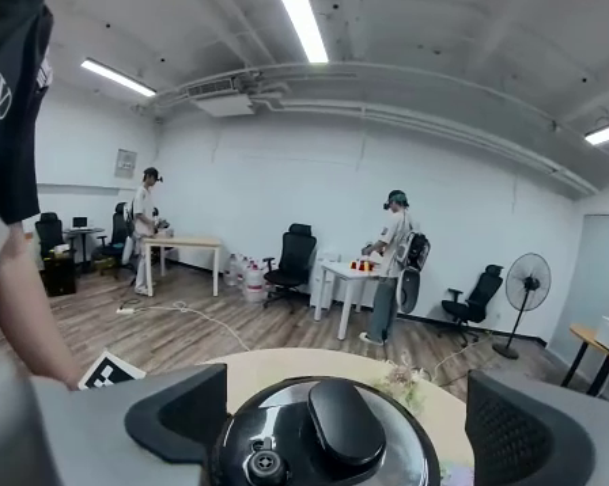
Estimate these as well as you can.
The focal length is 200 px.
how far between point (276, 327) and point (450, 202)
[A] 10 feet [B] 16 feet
A
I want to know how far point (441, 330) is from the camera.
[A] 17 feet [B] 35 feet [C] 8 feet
C
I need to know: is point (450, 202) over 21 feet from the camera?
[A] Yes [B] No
B
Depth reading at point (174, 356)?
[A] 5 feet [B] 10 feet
A
